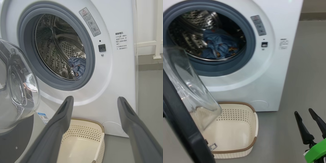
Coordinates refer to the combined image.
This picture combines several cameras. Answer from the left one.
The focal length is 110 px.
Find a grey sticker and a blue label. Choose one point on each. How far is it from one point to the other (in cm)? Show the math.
Grey sticker: pixel (90, 22), depth ≈ 31.2 cm
Blue label: pixel (43, 117), depth ≈ 66.2 cm
Difference in the image plane ≈ 48.4 cm
Depth difference = 66.2 - 31.2 = 35.0 cm
Straight-line distance = √(difference in the image plane² + depth difference²) = √(48.4² + 35.0²) = 59.7 cm
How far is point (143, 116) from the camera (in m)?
0.607
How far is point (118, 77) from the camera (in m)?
0.355
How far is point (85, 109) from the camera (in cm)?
48.7
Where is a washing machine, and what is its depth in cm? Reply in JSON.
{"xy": [119, 75], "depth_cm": 35.0}
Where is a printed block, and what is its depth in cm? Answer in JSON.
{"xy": [121, 41], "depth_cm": 29.6}
